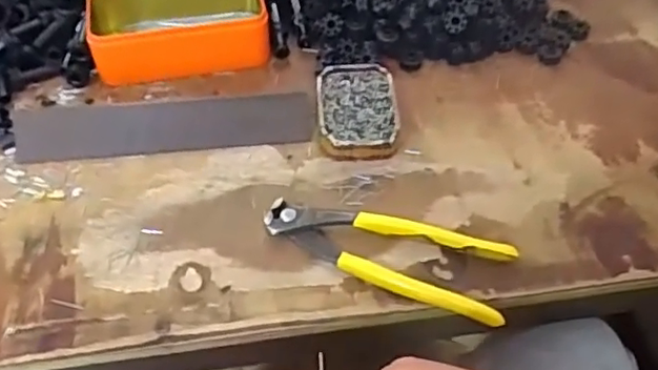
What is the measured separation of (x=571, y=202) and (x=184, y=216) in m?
0.276

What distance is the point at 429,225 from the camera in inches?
17.28

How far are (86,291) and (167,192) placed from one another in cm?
9.0

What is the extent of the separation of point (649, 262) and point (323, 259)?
216 millimetres

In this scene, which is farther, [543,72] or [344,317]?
[543,72]

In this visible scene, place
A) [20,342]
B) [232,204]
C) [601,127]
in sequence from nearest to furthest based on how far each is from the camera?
[20,342]
[232,204]
[601,127]

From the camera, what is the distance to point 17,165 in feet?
1.562

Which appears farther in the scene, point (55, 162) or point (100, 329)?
point (55, 162)

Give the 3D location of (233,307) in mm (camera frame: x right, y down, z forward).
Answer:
(-60, 77, 408)

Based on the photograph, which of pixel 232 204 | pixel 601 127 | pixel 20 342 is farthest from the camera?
pixel 601 127

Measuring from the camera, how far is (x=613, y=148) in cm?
49.7

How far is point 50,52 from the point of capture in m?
0.532

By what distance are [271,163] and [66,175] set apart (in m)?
0.150

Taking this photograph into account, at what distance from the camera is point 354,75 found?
20.51 inches

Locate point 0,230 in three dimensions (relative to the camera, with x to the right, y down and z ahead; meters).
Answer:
(-0.224, 0.031, 0.441)

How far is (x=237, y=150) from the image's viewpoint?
1.624 feet

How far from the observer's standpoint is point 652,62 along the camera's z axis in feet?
1.807

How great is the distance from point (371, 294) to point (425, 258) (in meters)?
0.045

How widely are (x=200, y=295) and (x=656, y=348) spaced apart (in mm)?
703

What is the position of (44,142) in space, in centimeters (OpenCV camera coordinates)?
(-21.3, -3.2, 48.3)

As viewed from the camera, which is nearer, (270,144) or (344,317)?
(344,317)

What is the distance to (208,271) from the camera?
1.388 ft

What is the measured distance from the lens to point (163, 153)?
1.604ft
